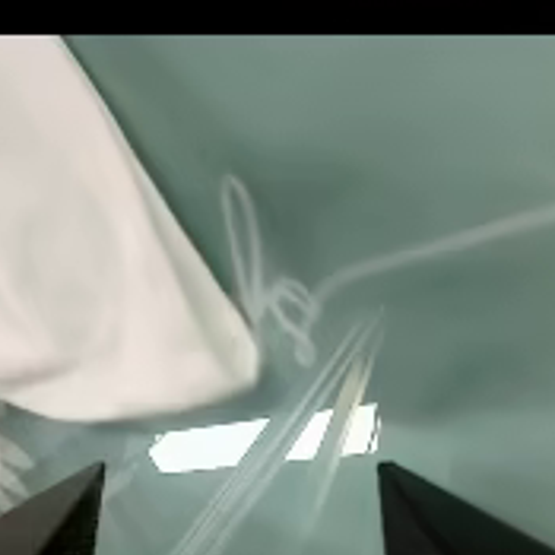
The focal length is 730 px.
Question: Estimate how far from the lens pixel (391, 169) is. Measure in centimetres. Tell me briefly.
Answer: From where the picture was taken, pixel (391, 169) is about 14.7 centimetres away.

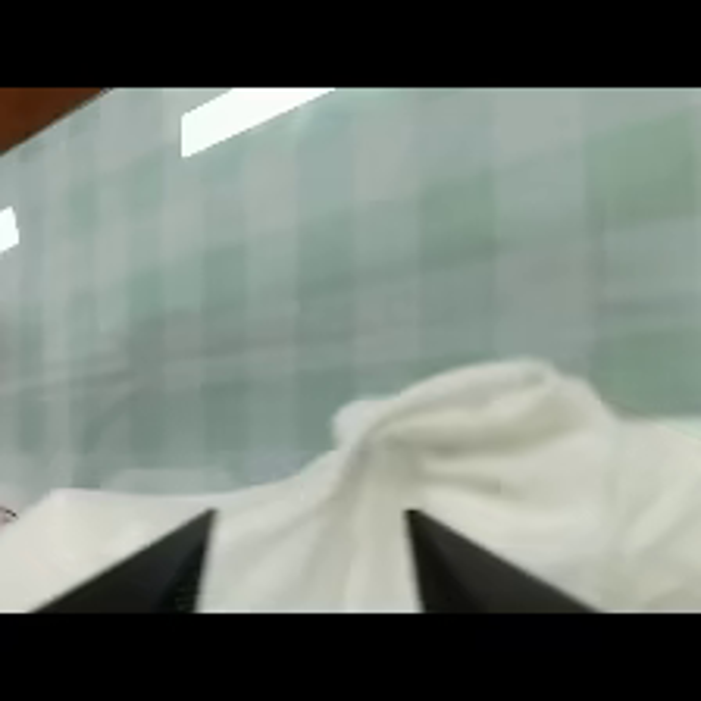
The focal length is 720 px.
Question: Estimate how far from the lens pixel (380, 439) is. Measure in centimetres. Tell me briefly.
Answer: From where the picture was taken, pixel (380, 439) is about 35.1 centimetres away.

